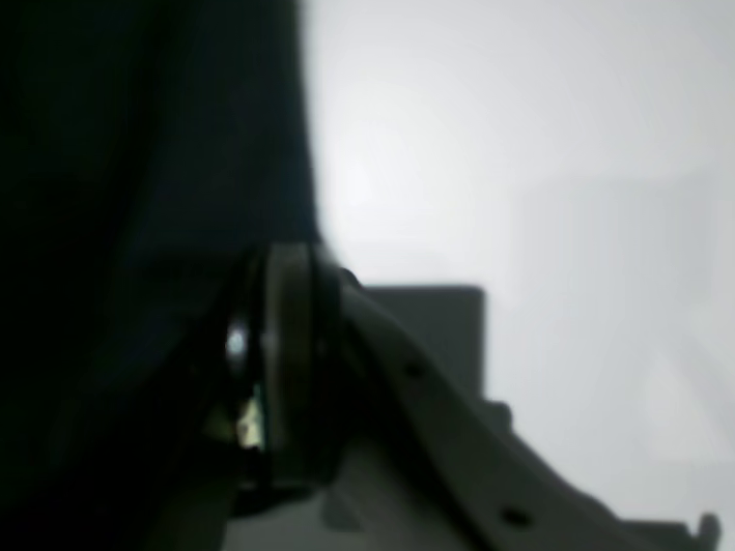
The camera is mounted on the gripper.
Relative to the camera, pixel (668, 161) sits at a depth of 15.6 cm.
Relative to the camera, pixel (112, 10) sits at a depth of 14.8 cm.
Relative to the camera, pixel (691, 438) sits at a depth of 15.7 cm.
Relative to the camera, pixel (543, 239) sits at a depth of 15.6 cm.
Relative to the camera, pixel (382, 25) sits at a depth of 15.5 cm.
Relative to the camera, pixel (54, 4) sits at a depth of 14.8 cm.
